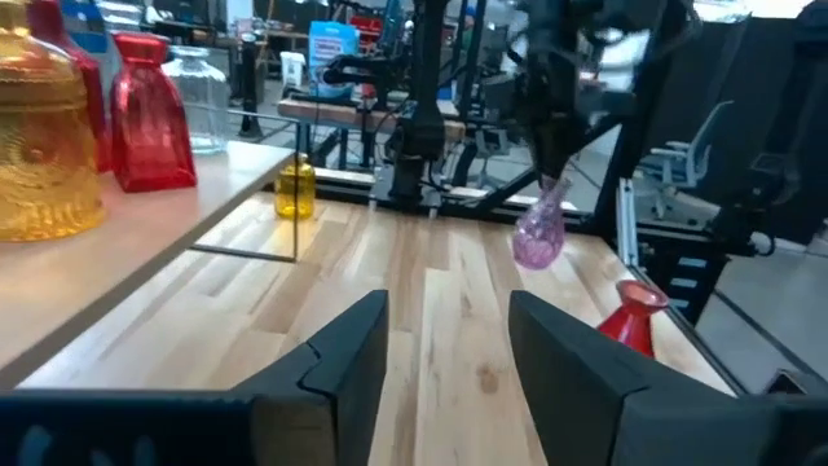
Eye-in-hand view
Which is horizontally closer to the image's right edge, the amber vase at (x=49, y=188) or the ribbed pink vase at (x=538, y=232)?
the ribbed pink vase
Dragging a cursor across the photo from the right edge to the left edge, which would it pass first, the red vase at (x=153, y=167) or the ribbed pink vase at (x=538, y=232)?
the ribbed pink vase
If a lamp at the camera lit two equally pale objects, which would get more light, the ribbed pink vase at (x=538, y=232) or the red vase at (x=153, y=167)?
the red vase
